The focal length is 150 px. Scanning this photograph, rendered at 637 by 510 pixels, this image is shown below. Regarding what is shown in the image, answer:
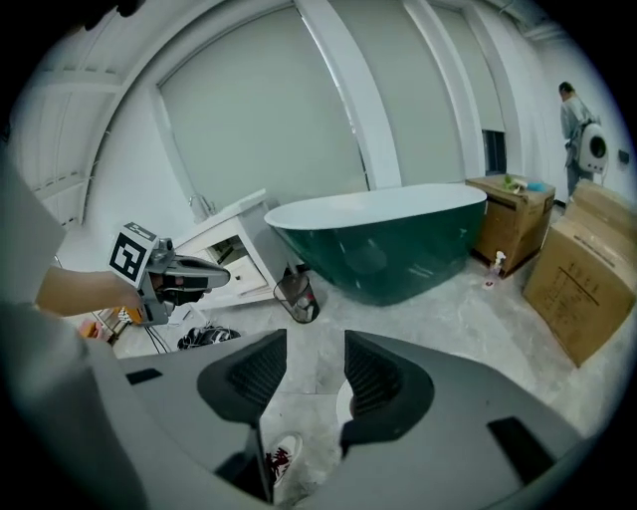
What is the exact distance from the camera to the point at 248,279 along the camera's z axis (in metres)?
0.90

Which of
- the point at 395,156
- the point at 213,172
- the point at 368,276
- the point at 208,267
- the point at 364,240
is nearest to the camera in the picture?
the point at 208,267

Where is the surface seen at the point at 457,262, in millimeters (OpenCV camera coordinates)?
(825, 37, 699)

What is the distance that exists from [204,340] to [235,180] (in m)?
1.29

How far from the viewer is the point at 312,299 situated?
904 mm

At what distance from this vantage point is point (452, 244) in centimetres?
58.8

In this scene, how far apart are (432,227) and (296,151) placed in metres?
1.06

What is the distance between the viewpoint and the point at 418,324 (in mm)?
657

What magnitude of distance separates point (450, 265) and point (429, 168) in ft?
2.90

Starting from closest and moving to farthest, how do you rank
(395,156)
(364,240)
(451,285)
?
(364,240) < (451,285) < (395,156)

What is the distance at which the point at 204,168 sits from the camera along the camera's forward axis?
3.460 feet

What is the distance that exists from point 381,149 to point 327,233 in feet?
2.90

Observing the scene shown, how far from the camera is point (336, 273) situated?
0.66 m

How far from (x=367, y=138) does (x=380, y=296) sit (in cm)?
102.0

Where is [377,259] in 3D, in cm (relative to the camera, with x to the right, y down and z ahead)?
(23.3, 1.3, 55.8)

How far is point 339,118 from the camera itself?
88.8cm

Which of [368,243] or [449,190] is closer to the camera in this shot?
[368,243]

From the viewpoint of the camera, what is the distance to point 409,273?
64.4 centimetres

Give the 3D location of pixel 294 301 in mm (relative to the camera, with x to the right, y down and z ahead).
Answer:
(-135, 263, 850)

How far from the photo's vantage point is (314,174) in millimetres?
1116

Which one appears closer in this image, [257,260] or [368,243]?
[368,243]

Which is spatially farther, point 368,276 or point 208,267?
point 368,276

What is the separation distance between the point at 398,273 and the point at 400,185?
0.76 metres
